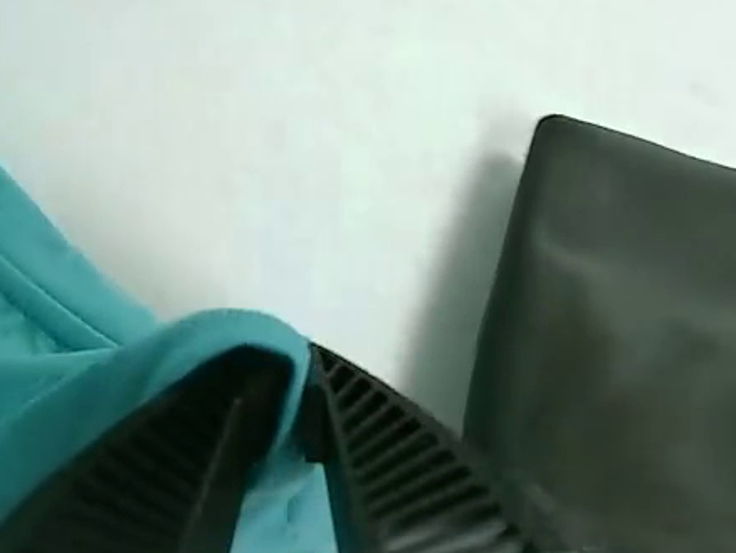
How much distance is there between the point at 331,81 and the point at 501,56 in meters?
0.06

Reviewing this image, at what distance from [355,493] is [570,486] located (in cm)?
11.3

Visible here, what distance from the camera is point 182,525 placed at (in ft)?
0.29

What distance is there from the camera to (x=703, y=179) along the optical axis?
241 millimetres

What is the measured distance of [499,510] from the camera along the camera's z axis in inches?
3.61

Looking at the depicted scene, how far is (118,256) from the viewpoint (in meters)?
0.23

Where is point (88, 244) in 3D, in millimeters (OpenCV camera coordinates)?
(-86, -10, 229)

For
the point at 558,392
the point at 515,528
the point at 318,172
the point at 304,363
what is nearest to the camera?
the point at 515,528

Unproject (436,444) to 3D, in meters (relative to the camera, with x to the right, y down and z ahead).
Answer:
(0.009, 0.023, 0.104)

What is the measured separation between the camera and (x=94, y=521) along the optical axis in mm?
87

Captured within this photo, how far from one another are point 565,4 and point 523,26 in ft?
0.07

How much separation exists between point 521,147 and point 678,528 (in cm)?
13.0

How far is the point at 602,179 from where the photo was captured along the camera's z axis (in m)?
0.23

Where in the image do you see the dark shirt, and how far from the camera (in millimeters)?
[666,372], 211 millimeters

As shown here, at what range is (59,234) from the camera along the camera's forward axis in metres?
0.21

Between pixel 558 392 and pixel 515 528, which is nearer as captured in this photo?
pixel 515 528

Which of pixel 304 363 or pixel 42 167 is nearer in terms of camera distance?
pixel 304 363

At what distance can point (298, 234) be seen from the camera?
24.2 cm
